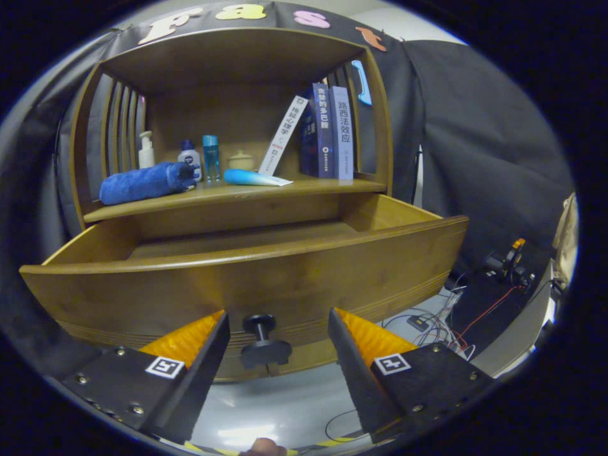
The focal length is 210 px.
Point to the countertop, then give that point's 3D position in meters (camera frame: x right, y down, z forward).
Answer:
[230, 194], at (-0.099, -0.054, 0.269)

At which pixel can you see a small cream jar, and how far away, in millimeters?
[240,161], 475 millimeters

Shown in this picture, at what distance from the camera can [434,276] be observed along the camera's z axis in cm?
23.5

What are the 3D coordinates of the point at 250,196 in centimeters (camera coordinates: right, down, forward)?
(-7.3, -5.1, 27.7)

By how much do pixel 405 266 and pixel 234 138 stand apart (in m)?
0.580

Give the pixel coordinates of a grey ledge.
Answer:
[523,335]

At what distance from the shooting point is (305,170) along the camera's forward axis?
53.2 cm

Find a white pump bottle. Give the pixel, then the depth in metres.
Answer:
(146,151), 0.377 metres

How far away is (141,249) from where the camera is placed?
32.9 centimetres

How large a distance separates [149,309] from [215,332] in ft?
0.218

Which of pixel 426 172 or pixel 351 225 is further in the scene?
pixel 426 172

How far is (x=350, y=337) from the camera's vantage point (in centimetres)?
10.1

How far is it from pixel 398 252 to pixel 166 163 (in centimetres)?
37.4

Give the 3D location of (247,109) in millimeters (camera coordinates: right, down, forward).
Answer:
(-156, -415, 517)

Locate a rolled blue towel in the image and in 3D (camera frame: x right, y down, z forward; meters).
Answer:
(146, 182), at (-0.251, -0.091, 0.259)

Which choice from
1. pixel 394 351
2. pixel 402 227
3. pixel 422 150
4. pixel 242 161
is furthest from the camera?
pixel 422 150

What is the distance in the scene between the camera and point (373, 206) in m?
0.373

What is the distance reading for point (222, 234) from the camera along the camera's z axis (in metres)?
0.410

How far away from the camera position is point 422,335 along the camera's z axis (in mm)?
735

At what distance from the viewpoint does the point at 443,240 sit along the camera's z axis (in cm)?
20.8

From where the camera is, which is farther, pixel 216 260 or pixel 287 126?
pixel 287 126

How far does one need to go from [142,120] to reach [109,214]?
40.3 cm
